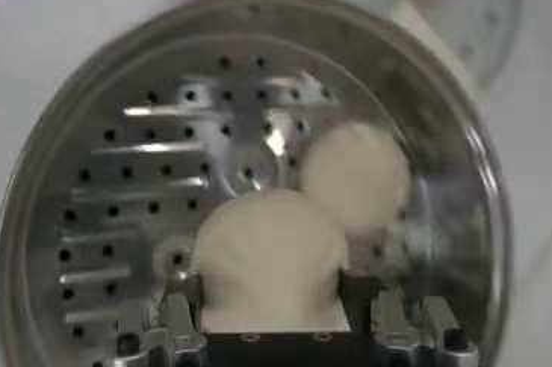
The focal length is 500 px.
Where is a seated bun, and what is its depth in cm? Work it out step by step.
Pixel: (357, 174)
Edge pixels: (320, 136), (398, 214)
Apparent size = √((398 - 320)² + (214 - 136)²) = 110 px
Physical size ≈ 7.2 cm
Distance = focal length · physical size / apparent size = 500 · 7.2 / 110 = 32.7 cm
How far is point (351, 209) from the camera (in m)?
0.316
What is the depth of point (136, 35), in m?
0.247
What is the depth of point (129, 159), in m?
0.307
